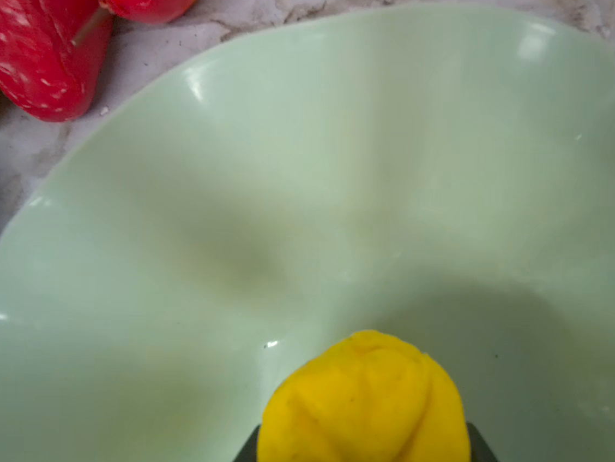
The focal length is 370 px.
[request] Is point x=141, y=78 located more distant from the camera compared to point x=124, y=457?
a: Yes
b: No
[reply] a: Yes
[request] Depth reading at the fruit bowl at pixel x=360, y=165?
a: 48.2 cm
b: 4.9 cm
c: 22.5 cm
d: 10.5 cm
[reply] d: 10.5 cm
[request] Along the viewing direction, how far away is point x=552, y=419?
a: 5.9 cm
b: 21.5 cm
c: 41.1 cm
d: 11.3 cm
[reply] d: 11.3 cm
